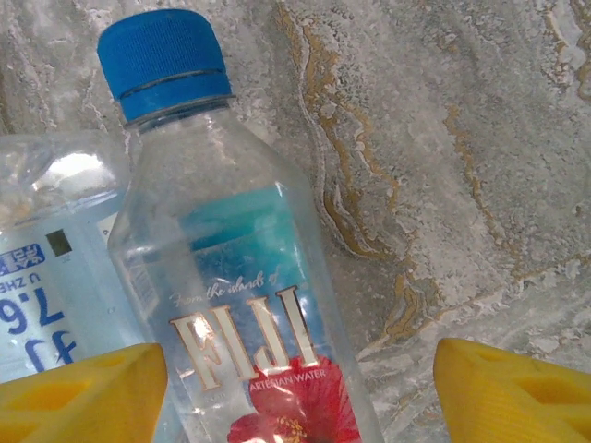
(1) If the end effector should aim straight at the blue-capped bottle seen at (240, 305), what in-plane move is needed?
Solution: The in-plane displacement between the gripper axis and the blue-capped bottle seen at (240, 305) amounts to 0.6 in to the left and 0.7 in up.
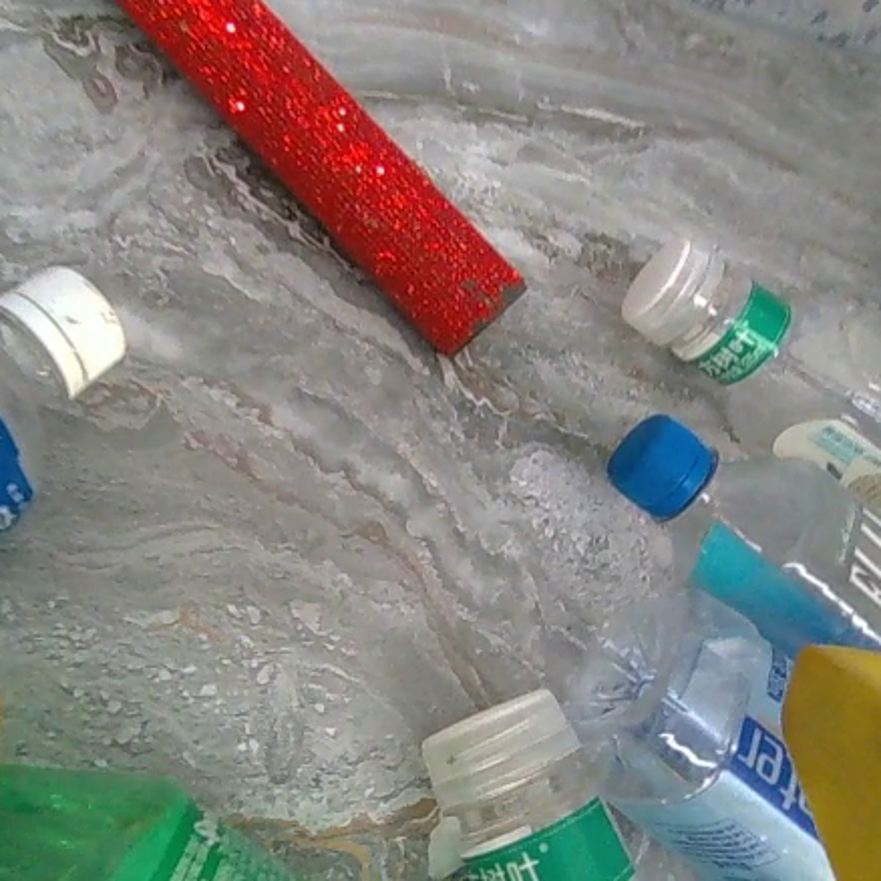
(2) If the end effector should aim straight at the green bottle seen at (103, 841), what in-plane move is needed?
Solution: The in-plane displacement between the gripper axis and the green bottle seen at (103, 841) amounts to 2.1 in to the left and 2.8 in down.
